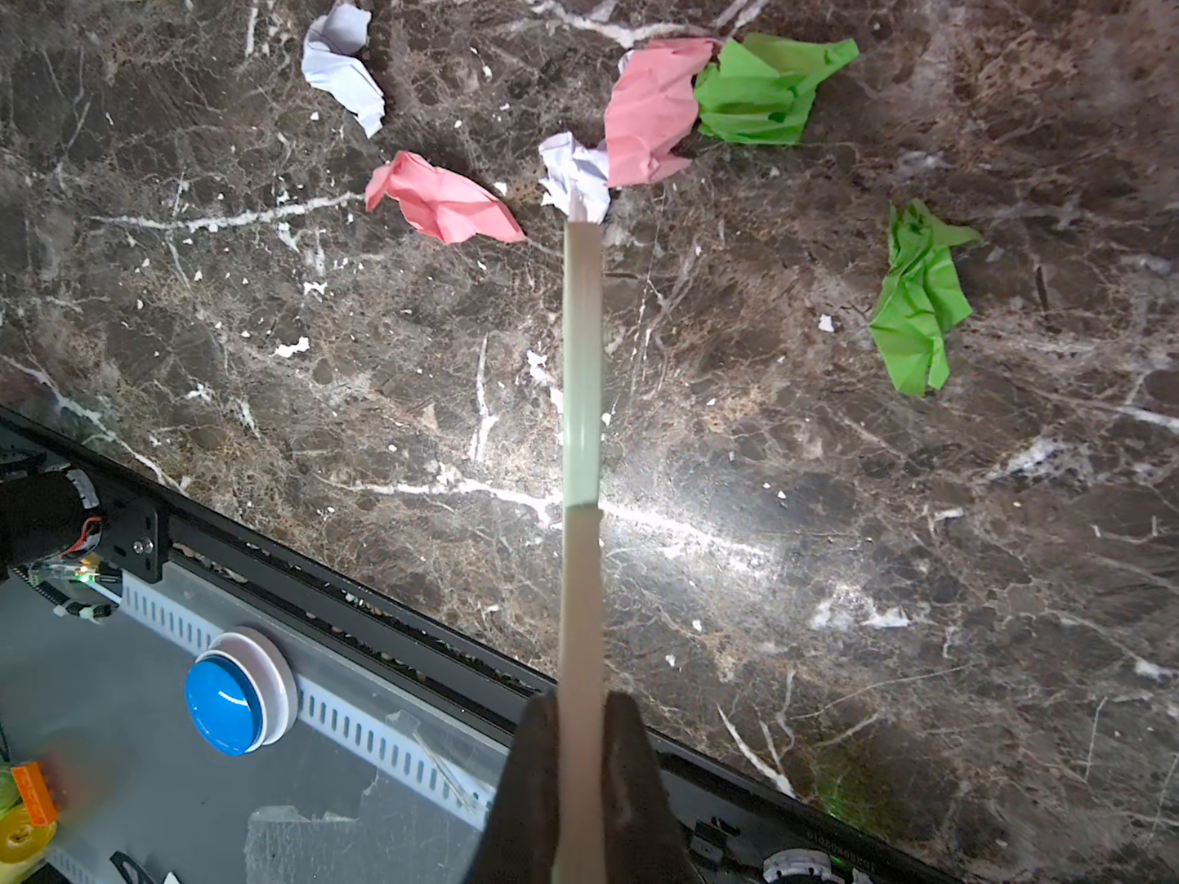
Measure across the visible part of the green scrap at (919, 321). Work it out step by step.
True span ≈ 6.8 cm
Edge pixels: (906, 394), (938, 219)
Span in pixels = √((938 − 906)² + (394 − 219)²) = 178 px
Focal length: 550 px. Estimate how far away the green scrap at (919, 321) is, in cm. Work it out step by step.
Distance = focal length × true span / span in pixels = 550 × 6.8 / 178 = 21.0 cm
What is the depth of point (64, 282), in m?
0.445
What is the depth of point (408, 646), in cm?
37.5
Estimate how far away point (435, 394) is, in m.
0.333
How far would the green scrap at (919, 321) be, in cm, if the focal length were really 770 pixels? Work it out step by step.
Distance = focal length × true span / span in pixels = 770 × 6.8 / 178 = 29.4 cm
